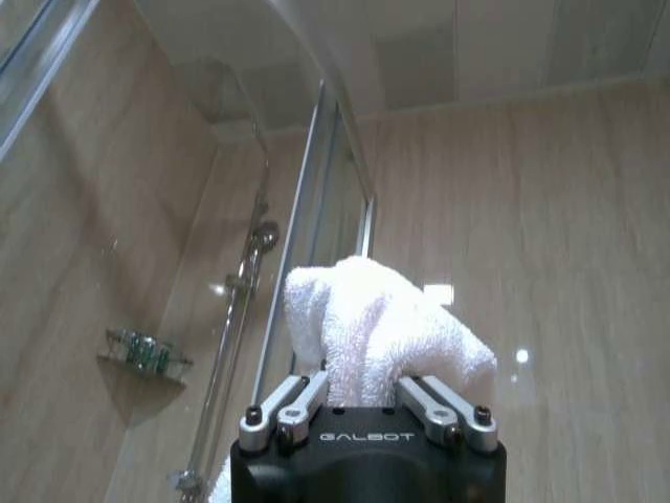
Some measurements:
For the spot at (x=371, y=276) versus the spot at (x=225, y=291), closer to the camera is the spot at (x=371, y=276).
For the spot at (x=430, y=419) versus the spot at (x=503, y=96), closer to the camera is the spot at (x=430, y=419).
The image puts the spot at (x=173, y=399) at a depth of 1.20 meters.
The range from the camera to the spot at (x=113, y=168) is 1.16 meters.
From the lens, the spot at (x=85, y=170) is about 1.07 meters away.
